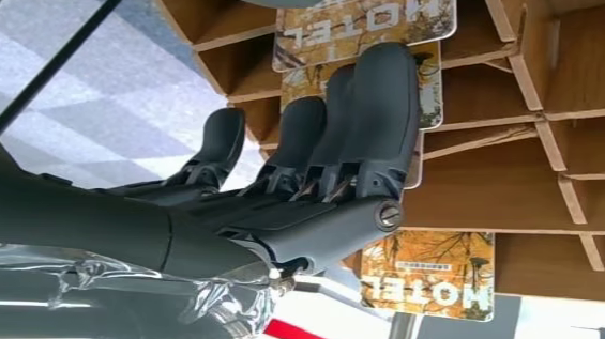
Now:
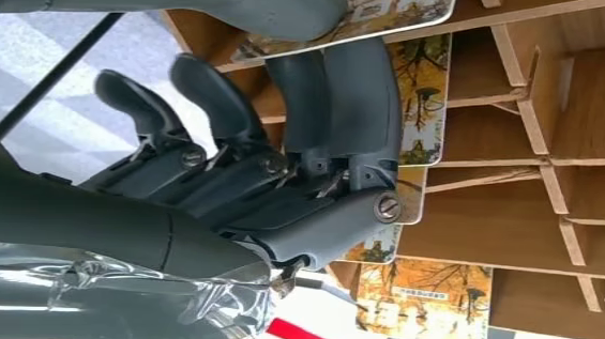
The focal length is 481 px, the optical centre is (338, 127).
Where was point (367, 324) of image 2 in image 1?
[373, 300]
